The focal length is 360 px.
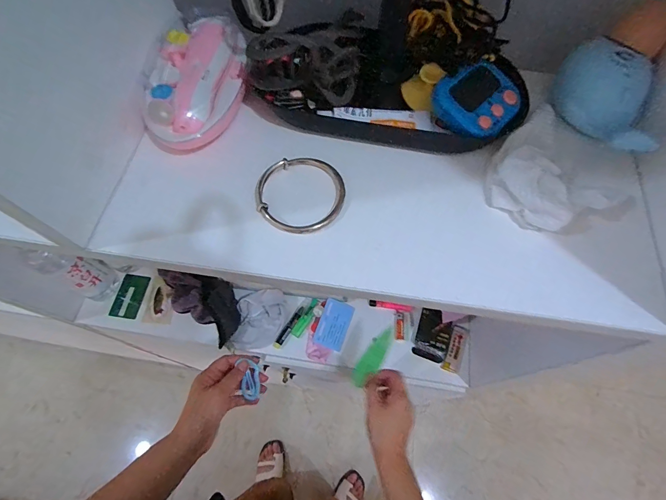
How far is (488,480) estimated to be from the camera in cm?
123.0

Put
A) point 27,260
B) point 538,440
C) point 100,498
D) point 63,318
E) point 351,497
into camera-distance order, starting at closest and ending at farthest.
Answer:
point 100,498 → point 27,260 → point 63,318 → point 351,497 → point 538,440

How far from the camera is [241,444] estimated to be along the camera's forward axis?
128.3 centimetres

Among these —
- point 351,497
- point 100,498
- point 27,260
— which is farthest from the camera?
point 351,497

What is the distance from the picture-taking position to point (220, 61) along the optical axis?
30.4 cm

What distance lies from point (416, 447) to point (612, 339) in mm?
863

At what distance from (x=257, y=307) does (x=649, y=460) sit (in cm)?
153.4

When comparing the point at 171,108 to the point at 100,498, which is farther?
the point at 100,498

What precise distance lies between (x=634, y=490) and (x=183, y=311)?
1620 millimetres

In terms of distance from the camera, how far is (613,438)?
4.262 feet

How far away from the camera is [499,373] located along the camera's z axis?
132.5 centimetres

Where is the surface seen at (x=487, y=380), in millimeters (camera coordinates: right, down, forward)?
(575, 483, 1322)

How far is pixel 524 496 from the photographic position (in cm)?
120.6

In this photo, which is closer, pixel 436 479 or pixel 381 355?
pixel 381 355

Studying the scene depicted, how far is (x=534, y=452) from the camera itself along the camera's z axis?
130.1cm

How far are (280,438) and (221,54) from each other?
1314 mm

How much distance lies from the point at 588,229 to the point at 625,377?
4.906ft

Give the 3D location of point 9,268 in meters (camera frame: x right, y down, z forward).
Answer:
(-0.476, 0.028, 0.522)

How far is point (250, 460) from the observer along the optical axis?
4.163ft

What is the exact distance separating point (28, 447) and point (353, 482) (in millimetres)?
1172

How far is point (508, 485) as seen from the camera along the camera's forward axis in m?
1.222

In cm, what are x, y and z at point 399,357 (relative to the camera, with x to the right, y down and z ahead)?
(11.7, 19.1, 62.9)

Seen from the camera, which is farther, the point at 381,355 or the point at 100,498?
the point at 381,355
